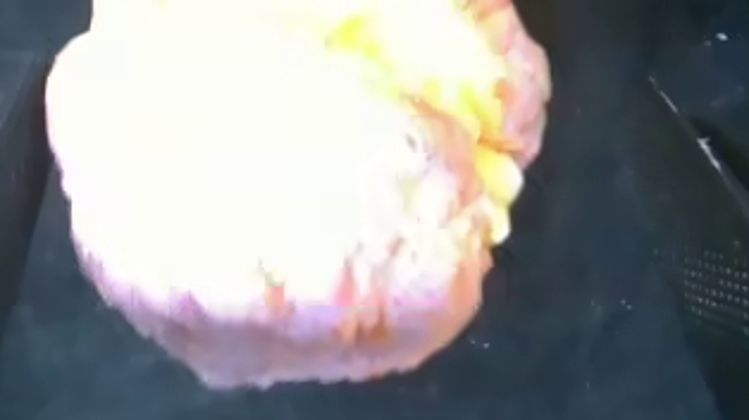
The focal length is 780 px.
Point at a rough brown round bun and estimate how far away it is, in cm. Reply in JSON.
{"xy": [296, 91], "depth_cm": 8.9}
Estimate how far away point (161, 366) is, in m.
0.173
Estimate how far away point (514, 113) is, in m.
0.107
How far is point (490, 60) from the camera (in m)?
0.102
